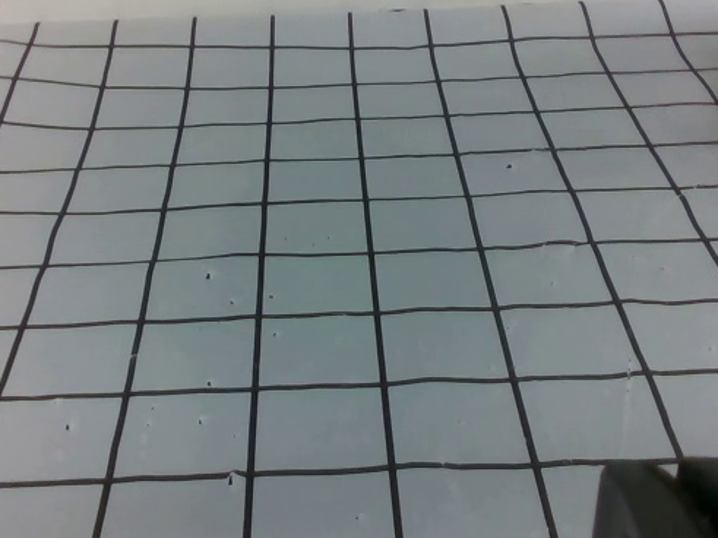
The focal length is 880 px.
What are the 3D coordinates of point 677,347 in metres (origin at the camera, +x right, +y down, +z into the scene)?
(0.146, 0.036, 0.416)

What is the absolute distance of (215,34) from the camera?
2.179ft

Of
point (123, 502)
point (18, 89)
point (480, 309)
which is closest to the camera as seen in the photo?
point (123, 502)

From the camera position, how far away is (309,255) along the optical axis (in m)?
0.472

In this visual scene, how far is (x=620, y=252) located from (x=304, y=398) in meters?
0.189

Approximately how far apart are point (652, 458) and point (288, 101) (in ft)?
1.112

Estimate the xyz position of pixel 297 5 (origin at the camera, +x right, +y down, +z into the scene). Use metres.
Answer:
(-0.046, -0.195, 0.661)

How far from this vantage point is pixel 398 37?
66.0cm

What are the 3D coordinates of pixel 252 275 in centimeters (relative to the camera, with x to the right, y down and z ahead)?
(-5.6, 0.3, 46.0)

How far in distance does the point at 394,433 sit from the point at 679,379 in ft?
0.428

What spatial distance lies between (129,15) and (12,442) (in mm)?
387

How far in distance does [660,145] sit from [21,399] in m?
0.389

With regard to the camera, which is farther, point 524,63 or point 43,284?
point 524,63

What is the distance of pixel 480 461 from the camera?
1.208 feet

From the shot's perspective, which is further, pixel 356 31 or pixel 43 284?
pixel 356 31

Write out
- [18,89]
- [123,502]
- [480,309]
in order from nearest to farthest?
[123,502] < [480,309] < [18,89]

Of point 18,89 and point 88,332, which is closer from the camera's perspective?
point 88,332

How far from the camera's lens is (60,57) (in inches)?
25.25

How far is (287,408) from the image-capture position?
0.391 meters

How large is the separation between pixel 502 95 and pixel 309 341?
254 millimetres

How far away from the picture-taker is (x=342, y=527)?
1.129ft

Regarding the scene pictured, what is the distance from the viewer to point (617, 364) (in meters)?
0.409

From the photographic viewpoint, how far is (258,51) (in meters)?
0.645
